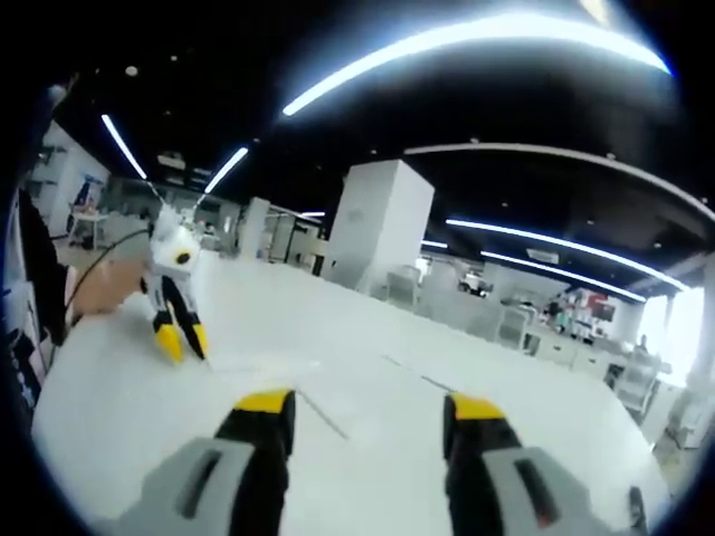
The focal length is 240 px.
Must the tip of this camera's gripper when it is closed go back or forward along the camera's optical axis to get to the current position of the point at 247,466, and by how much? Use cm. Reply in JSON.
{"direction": "back", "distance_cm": 8.0}

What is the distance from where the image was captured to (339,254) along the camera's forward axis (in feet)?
10.17

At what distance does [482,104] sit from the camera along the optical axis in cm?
155.2

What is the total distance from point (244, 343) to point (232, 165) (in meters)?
4.60

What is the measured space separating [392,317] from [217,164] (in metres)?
4.93

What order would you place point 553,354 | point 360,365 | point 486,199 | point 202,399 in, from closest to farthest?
point 202,399 < point 360,365 < point 553,354 < point 486,199

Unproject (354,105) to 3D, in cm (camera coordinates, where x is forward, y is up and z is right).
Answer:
(206.1, 201.8, -13.1)

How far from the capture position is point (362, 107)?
208.4cm

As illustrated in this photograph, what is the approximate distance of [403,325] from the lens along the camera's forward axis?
782 mm

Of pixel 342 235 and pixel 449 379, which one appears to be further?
pixel 342 235

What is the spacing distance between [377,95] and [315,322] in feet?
8.00

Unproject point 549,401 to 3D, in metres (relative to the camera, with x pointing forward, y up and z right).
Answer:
(0.334, -0.242, 0.381)

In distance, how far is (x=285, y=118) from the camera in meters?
2.39

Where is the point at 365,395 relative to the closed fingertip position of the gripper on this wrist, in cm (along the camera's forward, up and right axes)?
(16.7, -9.4, -1.2)

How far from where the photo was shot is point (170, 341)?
0.21 meters

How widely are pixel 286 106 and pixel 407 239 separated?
7.416 ft

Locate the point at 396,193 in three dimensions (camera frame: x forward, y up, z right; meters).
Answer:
(2.801, 1.163, 0.375)

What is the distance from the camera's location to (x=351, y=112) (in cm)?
219.7

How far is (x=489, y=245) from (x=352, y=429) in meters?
5.07

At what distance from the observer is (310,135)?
2761 mm

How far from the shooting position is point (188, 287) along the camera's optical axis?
28.4 centimetres

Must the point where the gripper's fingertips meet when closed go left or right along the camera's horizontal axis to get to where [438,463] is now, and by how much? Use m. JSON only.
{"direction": "right", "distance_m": 0.061}

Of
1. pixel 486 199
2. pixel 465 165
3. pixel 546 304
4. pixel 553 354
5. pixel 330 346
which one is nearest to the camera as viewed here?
pixel 330 346

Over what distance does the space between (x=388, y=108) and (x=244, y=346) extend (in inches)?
106.21

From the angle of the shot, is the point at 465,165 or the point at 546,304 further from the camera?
the point at 546,304

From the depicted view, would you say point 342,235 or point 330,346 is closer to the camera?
point 330,346

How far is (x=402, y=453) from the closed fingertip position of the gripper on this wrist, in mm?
134
